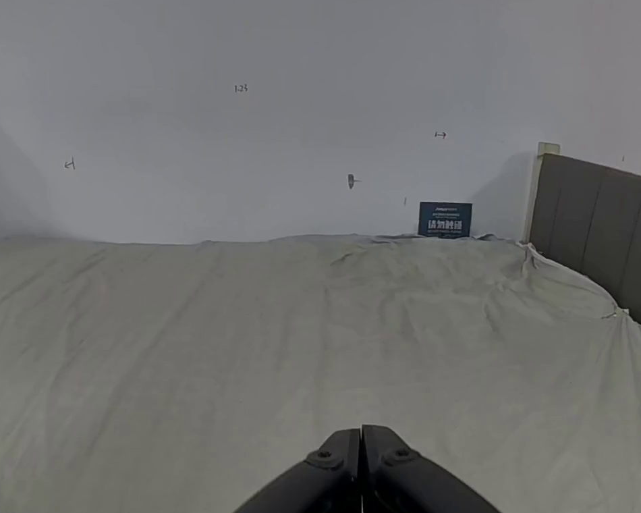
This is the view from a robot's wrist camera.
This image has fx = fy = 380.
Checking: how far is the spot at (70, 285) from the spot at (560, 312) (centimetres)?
roughly 112.2 centimetres
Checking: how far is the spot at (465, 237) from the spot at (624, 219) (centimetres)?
roughly 60.5 centimetres
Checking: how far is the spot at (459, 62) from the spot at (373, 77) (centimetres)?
roughly 27.4 centimetres
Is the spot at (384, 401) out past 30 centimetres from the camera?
yes
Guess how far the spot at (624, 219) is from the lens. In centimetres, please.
roughly 63.6 centimetres
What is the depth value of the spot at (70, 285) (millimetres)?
roughly 841 millimetres
